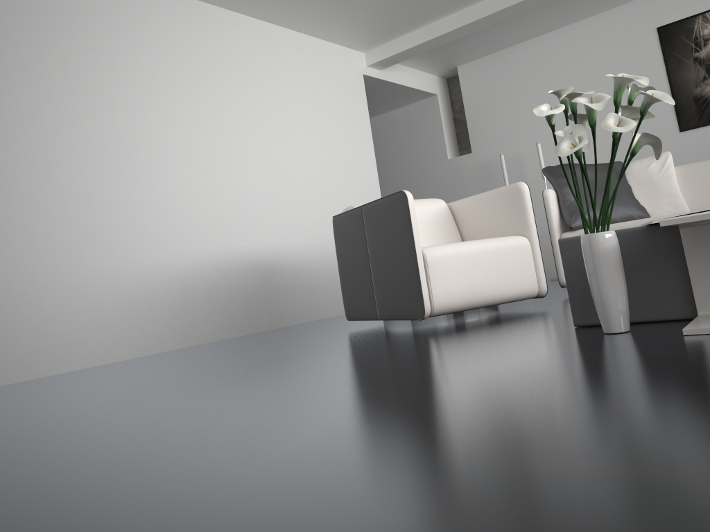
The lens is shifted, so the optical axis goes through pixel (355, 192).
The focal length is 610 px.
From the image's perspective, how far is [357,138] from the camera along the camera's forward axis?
5770 millimetres

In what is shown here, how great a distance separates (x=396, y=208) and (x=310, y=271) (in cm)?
215

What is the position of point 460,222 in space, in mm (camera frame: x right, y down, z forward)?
(629, 175, 3655)

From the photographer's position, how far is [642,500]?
65 cm

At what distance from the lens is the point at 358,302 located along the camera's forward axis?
336 cm

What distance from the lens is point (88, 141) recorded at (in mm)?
3691

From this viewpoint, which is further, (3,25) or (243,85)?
(243,85)

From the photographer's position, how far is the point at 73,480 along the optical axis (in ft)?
3.49

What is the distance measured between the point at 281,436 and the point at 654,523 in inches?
28.9

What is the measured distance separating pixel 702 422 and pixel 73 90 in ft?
12.1

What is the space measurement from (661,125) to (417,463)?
5547mm

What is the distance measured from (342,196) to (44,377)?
2843mm

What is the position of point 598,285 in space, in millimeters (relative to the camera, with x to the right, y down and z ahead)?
(750, 285, 1885)

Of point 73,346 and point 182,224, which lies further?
point 182,224

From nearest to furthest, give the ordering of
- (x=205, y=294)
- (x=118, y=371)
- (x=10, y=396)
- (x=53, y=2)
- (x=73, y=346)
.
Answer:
(x=10, y=396)
(x=118, y=371)
(x=73, y=346)
(x=53, y=2)
(x=205, y=294)

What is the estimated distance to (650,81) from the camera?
568cm

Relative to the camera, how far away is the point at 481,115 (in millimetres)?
6772

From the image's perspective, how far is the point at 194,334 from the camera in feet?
13.1

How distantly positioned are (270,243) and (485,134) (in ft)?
10.2

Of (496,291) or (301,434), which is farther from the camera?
(496,291)

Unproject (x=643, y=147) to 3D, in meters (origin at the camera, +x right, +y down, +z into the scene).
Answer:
(2.70, -0.43, 5.70)

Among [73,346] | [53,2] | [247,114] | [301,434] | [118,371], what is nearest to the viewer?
[301,434]

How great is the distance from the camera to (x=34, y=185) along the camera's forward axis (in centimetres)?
339
